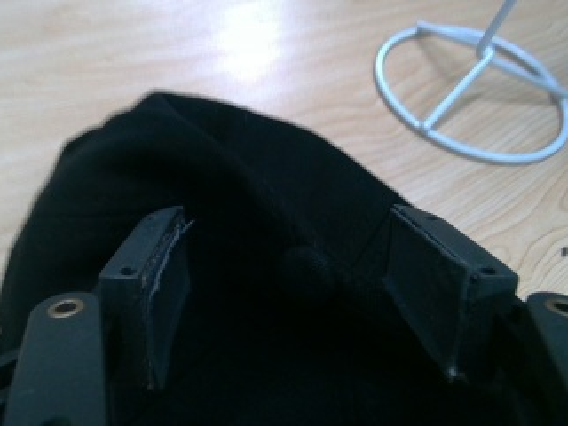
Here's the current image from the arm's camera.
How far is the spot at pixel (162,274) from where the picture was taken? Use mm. 81 millimetres
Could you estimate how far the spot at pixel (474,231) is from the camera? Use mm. 218 millimetres
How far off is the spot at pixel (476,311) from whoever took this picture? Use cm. 7.4 centimetres
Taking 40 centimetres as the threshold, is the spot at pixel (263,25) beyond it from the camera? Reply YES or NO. NO
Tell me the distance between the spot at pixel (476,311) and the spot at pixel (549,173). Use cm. 22.3 centimetres
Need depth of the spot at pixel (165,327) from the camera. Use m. 0.081 metres
